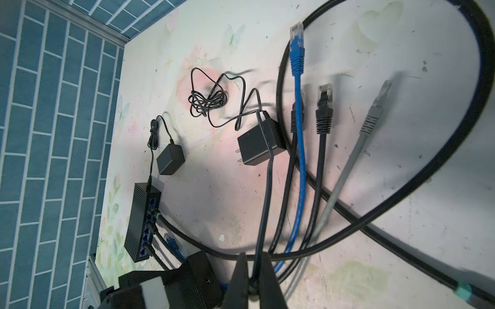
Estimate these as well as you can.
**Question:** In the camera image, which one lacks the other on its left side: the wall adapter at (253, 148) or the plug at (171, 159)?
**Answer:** the plug

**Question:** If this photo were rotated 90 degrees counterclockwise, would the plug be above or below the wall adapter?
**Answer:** below

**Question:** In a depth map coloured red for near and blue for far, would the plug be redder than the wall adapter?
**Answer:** no

